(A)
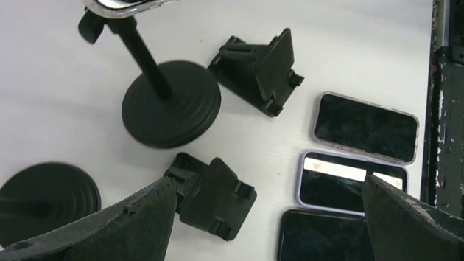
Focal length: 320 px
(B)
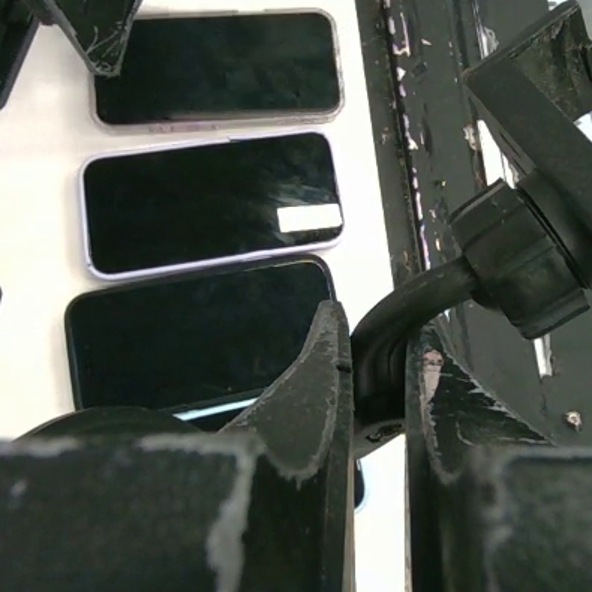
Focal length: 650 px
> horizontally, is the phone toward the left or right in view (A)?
Right.
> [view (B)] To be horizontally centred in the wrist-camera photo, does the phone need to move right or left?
Right.
